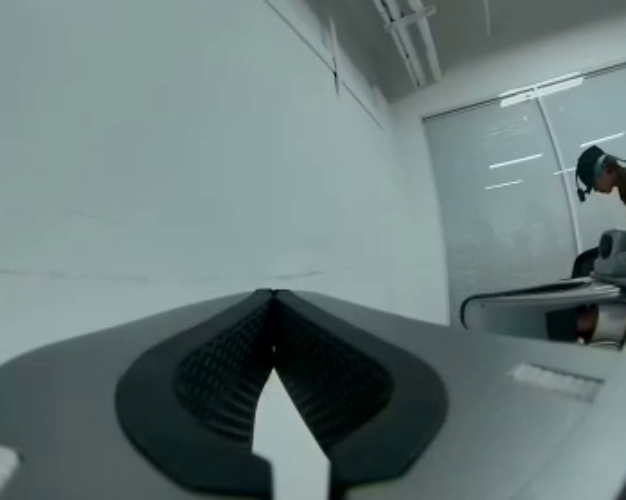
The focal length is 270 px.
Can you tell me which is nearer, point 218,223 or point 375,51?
point 218,223

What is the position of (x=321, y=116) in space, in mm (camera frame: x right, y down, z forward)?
(50, -591, 1116)

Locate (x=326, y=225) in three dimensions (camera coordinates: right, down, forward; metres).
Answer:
(0.054, -0.094, 1.092)

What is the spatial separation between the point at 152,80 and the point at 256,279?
0.56m

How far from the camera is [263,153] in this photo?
30.31 inches

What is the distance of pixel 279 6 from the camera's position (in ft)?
2.82

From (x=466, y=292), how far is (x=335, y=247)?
1648 mm

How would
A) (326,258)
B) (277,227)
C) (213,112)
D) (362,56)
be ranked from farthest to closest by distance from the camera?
(362,56)
(326,258)
(277,227)
(213,112)

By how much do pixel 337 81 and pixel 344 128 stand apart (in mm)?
284

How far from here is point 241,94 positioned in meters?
0.68

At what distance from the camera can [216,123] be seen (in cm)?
60.7

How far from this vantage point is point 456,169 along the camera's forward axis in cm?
220.2

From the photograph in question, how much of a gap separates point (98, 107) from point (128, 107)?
0.06 m

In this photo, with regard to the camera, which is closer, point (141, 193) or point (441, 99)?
point (141, 193)

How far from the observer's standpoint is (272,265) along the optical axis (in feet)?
2.62

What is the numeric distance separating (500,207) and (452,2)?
2089mm

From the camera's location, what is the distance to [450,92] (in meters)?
2.11

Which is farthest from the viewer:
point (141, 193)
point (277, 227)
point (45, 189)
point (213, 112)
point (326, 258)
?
point (326, 258)

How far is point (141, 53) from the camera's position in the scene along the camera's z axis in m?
0.40

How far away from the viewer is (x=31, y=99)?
24.7cm

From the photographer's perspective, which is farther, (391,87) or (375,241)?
(391,87)

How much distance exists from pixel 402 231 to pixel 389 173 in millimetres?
474

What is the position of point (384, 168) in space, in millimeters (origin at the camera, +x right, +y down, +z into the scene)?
(534, -577, 1931)
